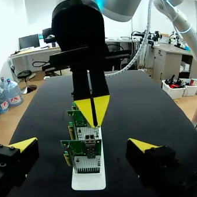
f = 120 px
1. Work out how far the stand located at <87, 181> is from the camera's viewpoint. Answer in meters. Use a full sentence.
Seen from the camera, the stand located at <87, 181> lies at a depth of 0.243 m.
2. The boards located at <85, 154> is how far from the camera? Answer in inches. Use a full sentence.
The boards located at <85, 154> appears at a camera distance of 7.7 in.
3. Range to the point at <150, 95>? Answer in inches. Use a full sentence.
In camera coordinates, the point at <150, 95> has a depth of 21.8 in.
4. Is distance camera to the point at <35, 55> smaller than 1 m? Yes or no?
no
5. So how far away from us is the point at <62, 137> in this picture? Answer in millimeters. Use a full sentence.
The camera sees the point at <62, 137> at a depth of 366 mm.
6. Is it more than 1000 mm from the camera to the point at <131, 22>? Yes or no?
yes
